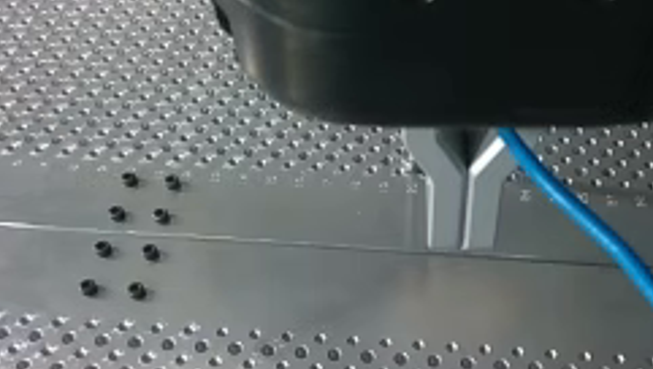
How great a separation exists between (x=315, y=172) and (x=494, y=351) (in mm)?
185

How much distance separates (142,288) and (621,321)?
0.983ft

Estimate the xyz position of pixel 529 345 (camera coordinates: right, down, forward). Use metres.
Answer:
(0.123, 0.098, 0.488)

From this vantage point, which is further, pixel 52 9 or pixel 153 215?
pixel 52 9

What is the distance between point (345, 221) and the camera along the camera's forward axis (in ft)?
1.833

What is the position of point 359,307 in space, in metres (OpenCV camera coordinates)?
(0.020, 0.077, 0.513)

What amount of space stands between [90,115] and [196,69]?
8.8cm

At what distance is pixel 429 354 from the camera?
19.25 inches

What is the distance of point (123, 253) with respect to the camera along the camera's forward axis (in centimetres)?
55.1

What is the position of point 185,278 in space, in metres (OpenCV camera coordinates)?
(-0.089, 0.060, 0.536)

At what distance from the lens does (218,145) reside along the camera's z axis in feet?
2.007

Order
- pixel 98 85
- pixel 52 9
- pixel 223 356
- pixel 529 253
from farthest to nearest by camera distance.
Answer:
pixel 52 9
pixel 98 85
pixel 529 253
pixel 223 356

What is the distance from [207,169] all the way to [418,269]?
0.172 metres

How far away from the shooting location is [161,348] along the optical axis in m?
0.503

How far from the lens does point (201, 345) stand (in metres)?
0.505

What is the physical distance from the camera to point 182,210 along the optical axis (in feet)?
1.877

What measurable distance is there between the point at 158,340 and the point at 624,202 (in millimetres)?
321

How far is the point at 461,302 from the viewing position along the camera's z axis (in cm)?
51.1

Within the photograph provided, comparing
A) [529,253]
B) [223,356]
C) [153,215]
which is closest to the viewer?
[223,356]

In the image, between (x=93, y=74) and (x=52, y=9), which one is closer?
(x=93, y=74)

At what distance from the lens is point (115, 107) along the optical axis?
25.29 inches

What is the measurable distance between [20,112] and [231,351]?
0.885 feet

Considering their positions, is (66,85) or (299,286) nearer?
(299,286)
